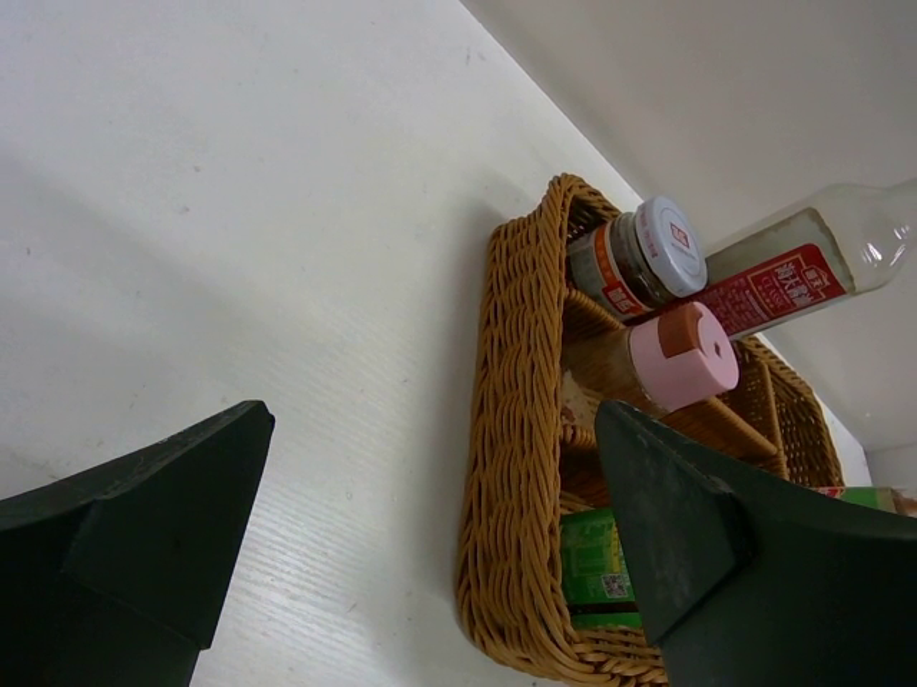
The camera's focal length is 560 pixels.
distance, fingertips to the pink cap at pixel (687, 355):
160 mm
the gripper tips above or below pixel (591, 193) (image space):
Below
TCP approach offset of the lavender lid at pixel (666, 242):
163 mm
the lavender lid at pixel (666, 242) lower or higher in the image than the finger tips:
Higher
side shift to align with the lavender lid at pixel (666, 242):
Right 128 mm
